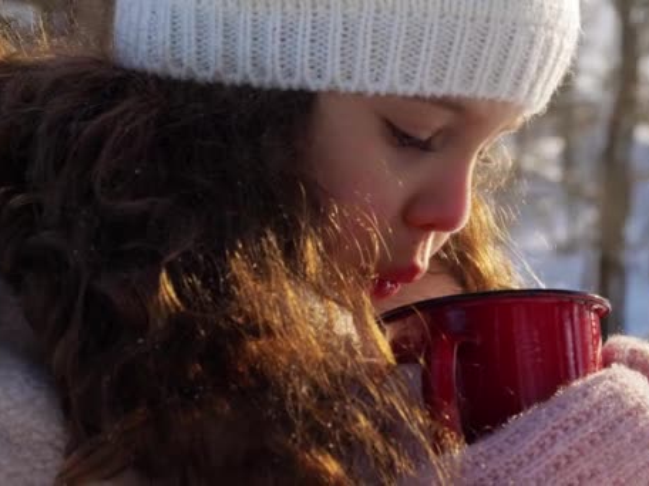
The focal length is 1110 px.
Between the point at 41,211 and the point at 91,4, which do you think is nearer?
the point at 41,211

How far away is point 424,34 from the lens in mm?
1209

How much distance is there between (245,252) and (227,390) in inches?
5.6

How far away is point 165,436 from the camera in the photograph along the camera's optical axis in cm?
100

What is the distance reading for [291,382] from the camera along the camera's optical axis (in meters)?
1.03

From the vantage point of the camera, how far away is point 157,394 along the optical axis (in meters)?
1.01

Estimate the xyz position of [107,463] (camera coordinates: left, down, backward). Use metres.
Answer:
(0.19, 0.20, -1.00)

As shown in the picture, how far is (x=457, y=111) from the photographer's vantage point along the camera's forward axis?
4.04 ft

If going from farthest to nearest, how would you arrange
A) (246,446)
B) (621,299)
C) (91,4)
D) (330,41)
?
(621,299), (91,4), (330,41), (246,446)

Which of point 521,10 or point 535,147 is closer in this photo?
point 521,10

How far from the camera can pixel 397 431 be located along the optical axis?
1073mm

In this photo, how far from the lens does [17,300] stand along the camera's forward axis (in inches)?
43.8

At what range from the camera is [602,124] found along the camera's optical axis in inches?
392

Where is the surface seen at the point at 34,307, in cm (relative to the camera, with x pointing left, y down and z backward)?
(28, 6, -107)

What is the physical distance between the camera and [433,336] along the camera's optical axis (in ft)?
3.77

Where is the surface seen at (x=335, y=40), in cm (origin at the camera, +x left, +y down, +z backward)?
(-1, -22, -120)

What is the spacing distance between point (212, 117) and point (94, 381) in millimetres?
336

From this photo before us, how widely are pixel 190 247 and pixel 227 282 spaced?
0.16 ft

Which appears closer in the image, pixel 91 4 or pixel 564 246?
pixel 91 4

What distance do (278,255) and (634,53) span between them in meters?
8.73

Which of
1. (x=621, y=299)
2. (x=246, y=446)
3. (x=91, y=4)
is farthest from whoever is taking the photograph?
(x=621, y=299)

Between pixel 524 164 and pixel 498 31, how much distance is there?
26.4 feet

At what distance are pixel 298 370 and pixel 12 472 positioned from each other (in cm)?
29
